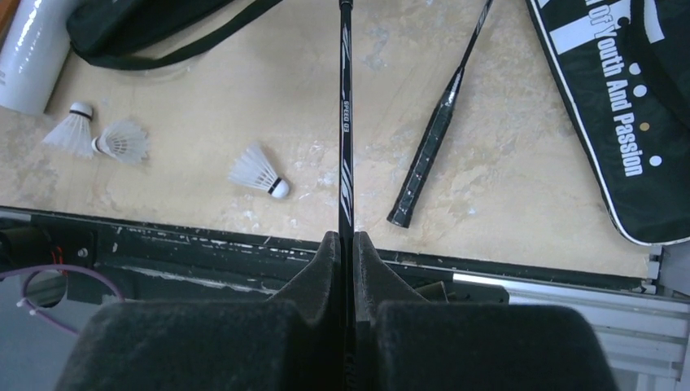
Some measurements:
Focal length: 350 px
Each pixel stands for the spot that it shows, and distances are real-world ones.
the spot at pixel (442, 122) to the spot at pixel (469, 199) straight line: 105 millimetres
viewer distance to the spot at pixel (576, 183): 424 millimetres
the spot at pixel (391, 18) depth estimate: 454 millimetres
